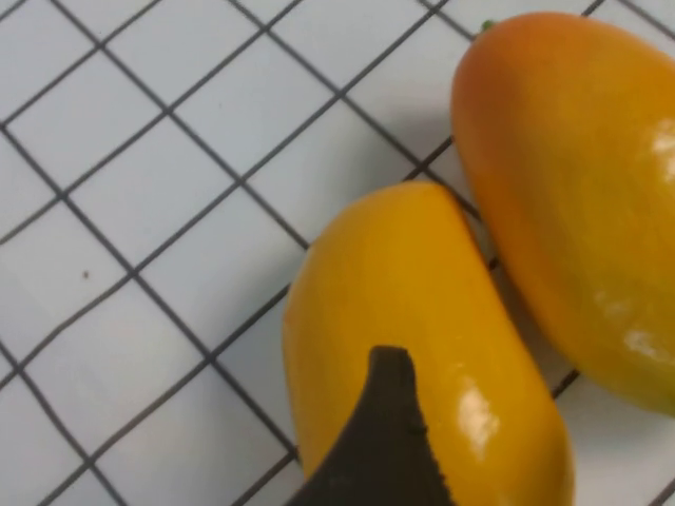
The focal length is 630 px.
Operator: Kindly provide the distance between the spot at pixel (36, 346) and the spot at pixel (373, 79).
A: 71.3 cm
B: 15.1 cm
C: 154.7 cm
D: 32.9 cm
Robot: B
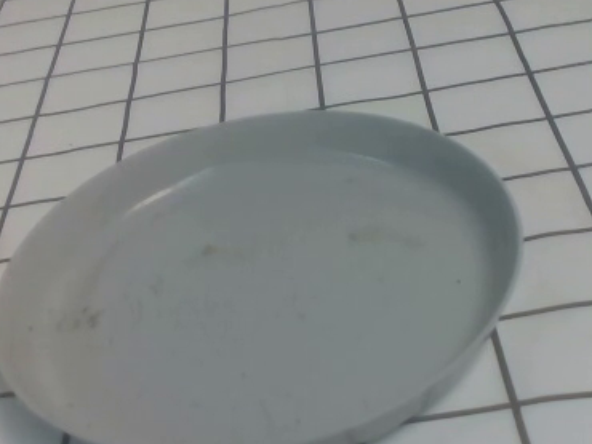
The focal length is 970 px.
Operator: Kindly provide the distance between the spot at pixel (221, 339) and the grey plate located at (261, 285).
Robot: 3.0 cm
